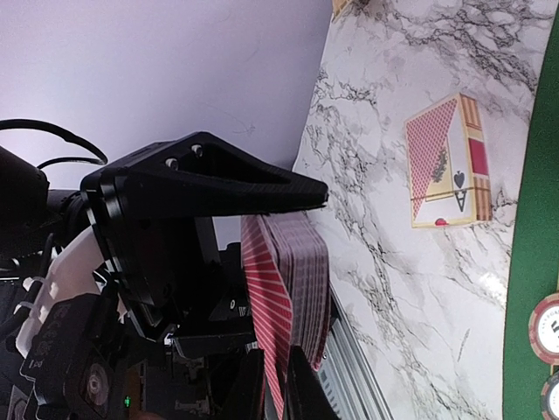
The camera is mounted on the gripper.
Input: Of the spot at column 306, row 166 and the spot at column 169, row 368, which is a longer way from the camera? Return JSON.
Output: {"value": "spot at column 169, row 368"}
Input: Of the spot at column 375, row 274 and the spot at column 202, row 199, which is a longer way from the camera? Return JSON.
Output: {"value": "spot at column 375, row 274"}
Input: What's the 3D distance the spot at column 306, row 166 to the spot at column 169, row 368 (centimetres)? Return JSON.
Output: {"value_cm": 346}
